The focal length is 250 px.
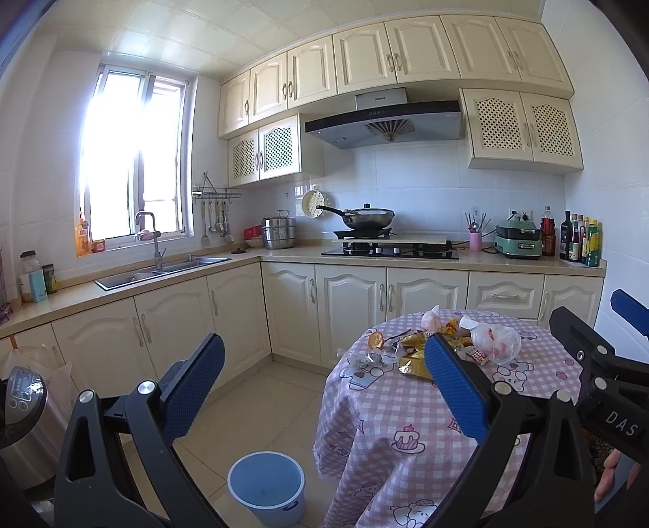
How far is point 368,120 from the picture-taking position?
1182mm

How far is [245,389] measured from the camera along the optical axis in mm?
1382

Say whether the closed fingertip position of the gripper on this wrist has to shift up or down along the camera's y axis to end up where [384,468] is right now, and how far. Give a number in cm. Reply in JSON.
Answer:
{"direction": "down", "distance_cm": 30.3}

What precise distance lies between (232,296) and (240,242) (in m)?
0.87

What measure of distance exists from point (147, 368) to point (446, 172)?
2070 millimetres

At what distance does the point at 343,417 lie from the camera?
16.76 inches

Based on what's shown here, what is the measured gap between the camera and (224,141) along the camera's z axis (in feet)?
6.16

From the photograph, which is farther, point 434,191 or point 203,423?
point 434,191

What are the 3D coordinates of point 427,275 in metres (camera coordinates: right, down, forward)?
(0.485, 0.051, 1.116)

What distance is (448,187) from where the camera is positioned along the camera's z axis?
4.860 ft

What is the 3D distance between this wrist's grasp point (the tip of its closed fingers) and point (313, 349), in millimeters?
1489

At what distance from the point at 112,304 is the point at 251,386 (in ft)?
3.25

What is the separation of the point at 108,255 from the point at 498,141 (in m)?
2.38

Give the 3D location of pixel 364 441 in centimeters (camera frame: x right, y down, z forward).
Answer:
(6.3, 27.8, 32.0)

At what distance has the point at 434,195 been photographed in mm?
1540

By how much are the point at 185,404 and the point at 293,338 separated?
1583mm

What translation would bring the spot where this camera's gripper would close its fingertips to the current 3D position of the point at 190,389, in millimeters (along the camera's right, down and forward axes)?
(-51, 13, -53)

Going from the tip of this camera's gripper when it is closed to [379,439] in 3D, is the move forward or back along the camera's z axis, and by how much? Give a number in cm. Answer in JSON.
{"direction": "forward", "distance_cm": 16.9}

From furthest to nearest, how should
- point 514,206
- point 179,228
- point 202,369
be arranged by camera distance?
point 179,228 > point 514,206 > point 202,369

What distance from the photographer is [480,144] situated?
3.504 feet

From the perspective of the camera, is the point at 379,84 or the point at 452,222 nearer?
the point at 379,84

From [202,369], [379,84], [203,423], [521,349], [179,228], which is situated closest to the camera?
[202,369]

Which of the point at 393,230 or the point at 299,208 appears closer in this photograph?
the point at 393,230

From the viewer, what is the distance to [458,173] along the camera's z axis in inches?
56.21

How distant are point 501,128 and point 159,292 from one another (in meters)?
1.95

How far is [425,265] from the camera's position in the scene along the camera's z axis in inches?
43.68

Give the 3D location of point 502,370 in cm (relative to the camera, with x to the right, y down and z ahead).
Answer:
(35.6, 21.1, 37.6)
